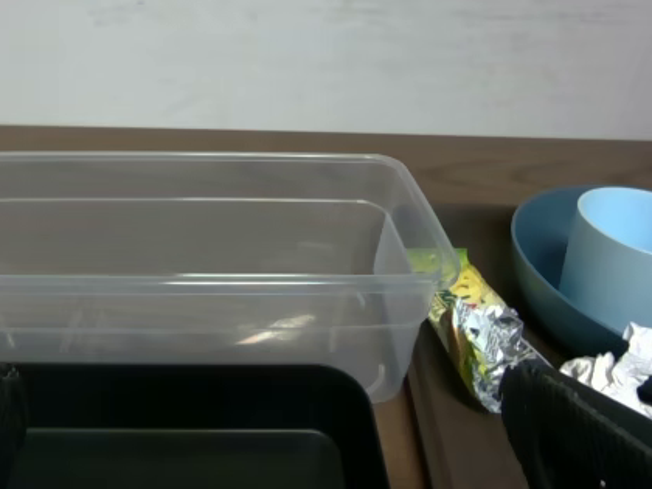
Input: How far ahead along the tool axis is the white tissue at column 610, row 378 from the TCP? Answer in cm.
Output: 10.9 cm
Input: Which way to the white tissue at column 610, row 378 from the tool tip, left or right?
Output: right
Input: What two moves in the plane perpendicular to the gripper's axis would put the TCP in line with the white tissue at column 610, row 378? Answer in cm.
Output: right 16.8 cm, down 10.5 cm
